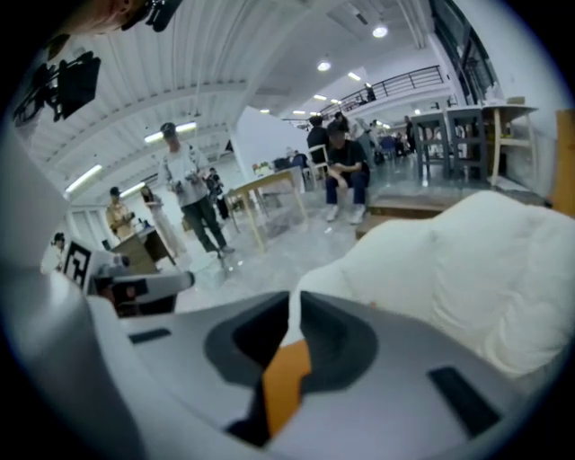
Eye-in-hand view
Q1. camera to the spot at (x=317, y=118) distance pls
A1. 178.4 cm

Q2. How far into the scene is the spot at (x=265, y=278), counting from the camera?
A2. 101.2 cm

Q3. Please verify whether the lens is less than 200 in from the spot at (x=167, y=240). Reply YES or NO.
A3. YES

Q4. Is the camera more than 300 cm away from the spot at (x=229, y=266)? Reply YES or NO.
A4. NO

